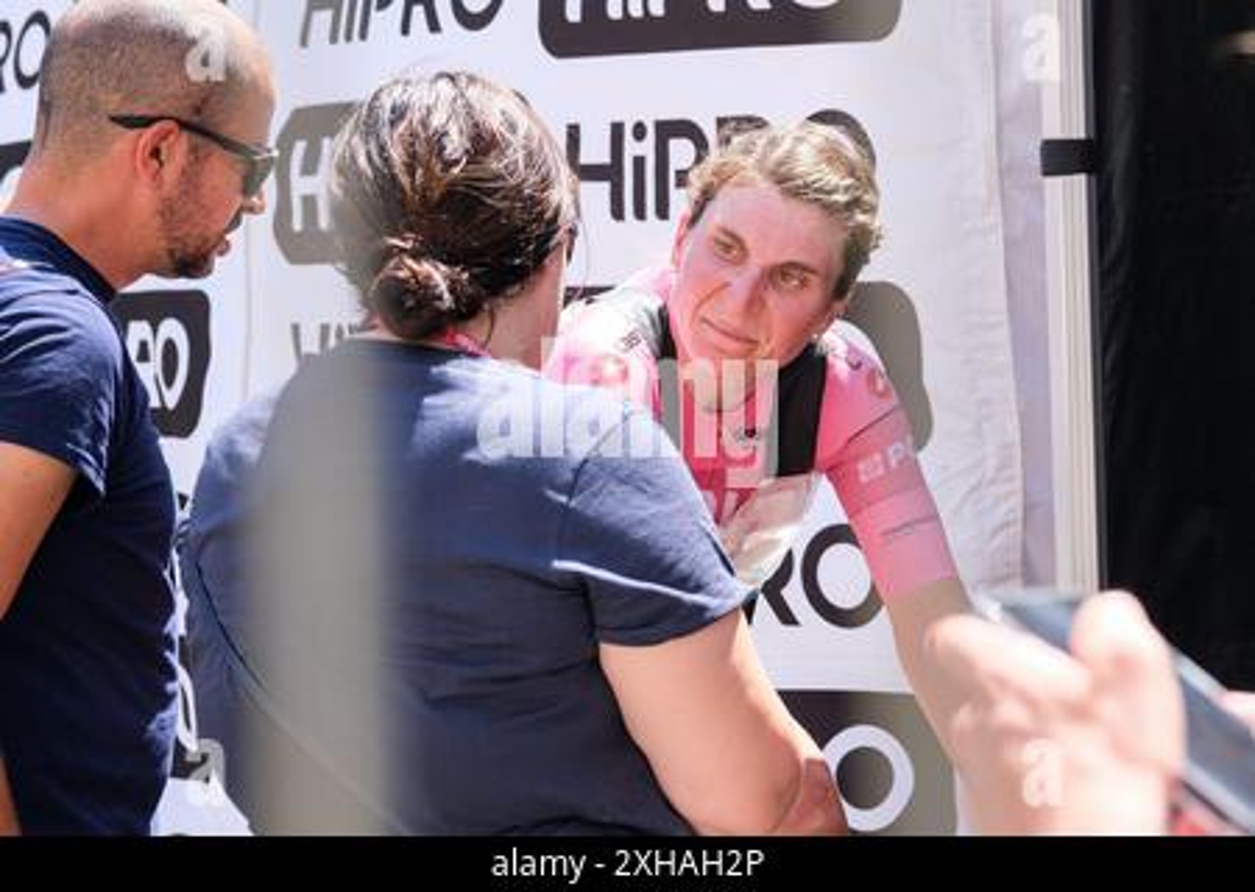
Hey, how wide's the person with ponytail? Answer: 0.40 m
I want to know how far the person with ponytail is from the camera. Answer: 2.21 m
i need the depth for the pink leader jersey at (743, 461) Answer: 2.97 m
